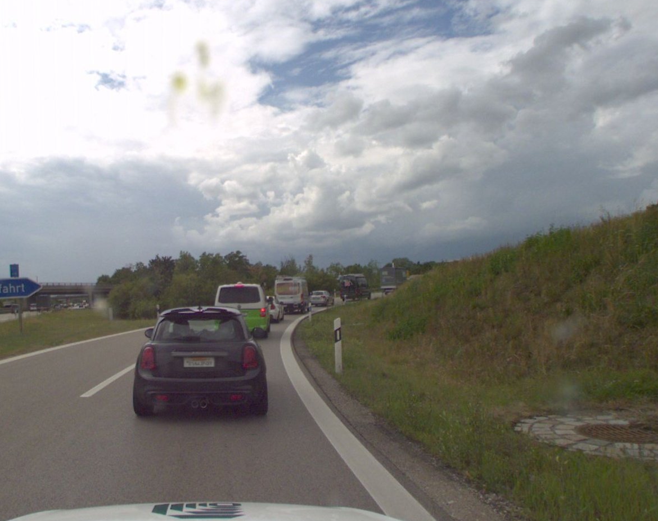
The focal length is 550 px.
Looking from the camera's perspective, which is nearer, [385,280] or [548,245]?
[548,245]

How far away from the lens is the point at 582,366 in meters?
9.20

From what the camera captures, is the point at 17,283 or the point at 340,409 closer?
the point at 340,409

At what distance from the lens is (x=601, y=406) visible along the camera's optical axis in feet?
25.7

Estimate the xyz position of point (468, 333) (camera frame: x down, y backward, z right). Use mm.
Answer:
(1840, -14878, 3218)

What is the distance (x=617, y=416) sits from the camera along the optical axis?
743 cm

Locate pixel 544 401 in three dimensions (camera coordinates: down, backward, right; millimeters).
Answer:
(1927, -8377, 2778)

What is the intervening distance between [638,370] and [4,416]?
27.8 feet

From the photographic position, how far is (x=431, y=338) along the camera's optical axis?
17.2m

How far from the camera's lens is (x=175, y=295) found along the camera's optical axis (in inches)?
2036

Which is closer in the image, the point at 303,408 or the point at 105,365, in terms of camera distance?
the point at 303,408

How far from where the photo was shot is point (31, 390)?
809 cm

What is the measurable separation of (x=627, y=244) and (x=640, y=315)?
405 cm

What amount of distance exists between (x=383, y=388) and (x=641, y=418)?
10.4 feet

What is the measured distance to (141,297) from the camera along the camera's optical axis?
188ft

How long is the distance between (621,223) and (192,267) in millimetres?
58483

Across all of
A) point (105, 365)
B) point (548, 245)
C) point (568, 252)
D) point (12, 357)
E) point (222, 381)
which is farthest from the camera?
point (548, 245)

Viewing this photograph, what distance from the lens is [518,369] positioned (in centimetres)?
1097

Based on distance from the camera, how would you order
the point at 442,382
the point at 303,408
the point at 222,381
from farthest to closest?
the point at 442,382, the point at 303,408, the point at 222,381

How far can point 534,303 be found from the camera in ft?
45.9

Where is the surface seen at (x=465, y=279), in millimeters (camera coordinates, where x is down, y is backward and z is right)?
(723, -21495, 4522)

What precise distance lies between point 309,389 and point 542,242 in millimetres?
11464

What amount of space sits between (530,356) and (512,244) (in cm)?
1191
